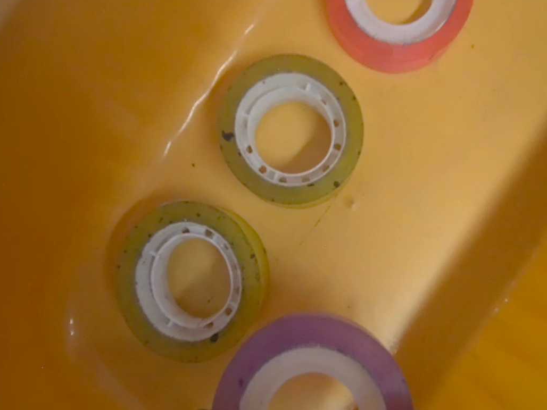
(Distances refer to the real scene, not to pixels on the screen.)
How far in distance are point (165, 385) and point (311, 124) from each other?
105 millimetres

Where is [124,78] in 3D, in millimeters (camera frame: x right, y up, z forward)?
(-44, 35, 115)

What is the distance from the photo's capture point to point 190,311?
0.132 metres

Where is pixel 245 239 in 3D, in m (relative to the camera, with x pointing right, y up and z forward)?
(-0.009, -0.012, 0.125)

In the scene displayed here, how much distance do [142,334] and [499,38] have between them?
165 mm

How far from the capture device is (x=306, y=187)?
4.90 inches

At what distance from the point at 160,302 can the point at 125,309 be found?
0.040 ft

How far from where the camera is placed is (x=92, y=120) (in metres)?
0.115

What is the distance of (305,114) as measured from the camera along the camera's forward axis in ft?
0.438

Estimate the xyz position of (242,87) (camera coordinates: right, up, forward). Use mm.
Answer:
(-10, 37, 128)

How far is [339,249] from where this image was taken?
0.429 ft

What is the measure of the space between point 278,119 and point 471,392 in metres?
0.113

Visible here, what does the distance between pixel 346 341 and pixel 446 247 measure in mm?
62

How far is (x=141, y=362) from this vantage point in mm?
134

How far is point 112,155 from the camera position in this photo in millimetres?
128

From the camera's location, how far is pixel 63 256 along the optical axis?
0.129 meters

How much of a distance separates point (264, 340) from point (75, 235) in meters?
0.079

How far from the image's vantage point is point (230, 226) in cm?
12.6
